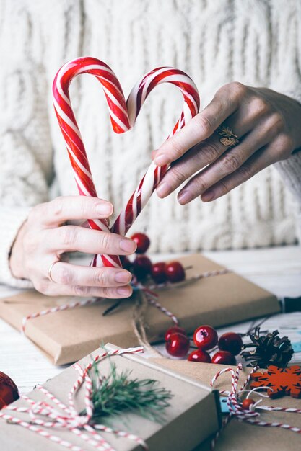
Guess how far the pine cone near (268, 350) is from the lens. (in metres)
Looks like 0.710 metres.
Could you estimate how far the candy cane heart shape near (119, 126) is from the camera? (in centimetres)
73.0 centimetres from the camera.
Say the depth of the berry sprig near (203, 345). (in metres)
Looks like 0.742 metres.
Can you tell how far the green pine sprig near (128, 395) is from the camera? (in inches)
The depth is 23.7 inches.
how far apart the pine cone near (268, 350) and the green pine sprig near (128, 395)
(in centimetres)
15.9 centimetres or so.
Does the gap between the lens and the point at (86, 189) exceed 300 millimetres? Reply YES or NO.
YES.
